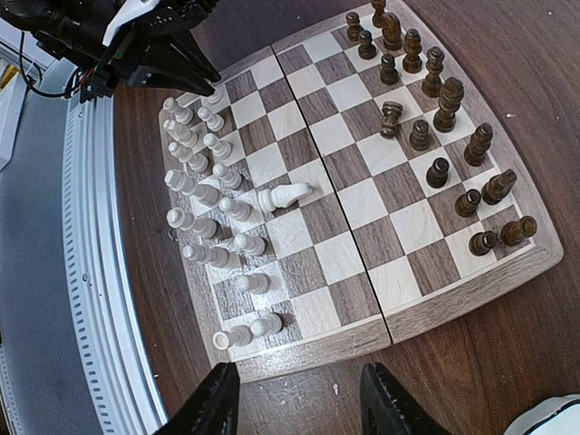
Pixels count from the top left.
In which lateral direction, left or right, does the board near (x=372, y=266) sit relative to the gripper? Answer in a sentence. Answer: It's right for the board near (x=372, y=266).
tcp to the board near (x=372, y=266) along the approach axis, how far
[centimetres] No need to be exact. Tell me briefly. Answer: 11 cm from the fingertips.
